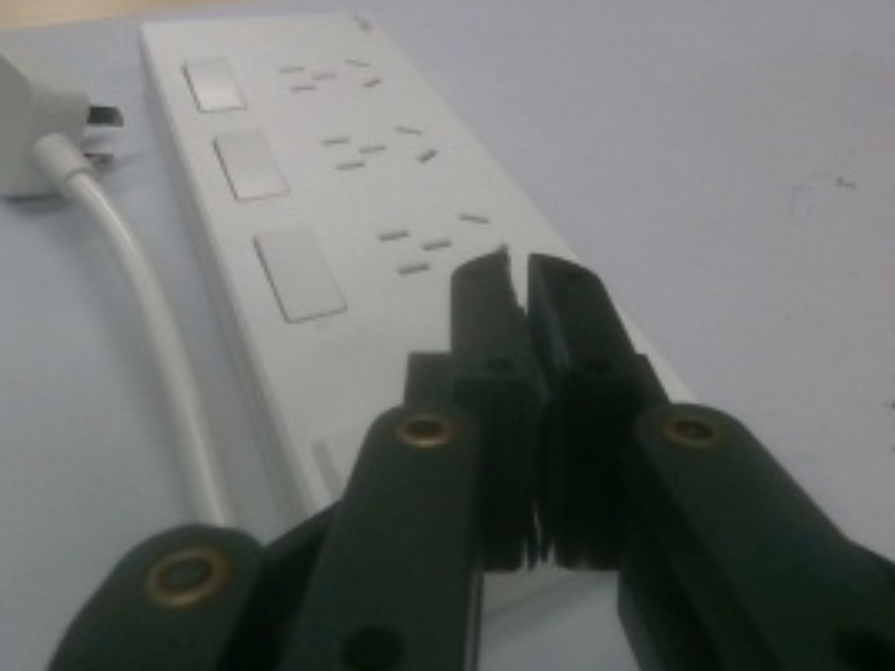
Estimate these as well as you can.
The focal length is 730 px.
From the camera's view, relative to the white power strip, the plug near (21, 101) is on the left.
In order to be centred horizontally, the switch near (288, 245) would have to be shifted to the right.
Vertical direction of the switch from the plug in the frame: down
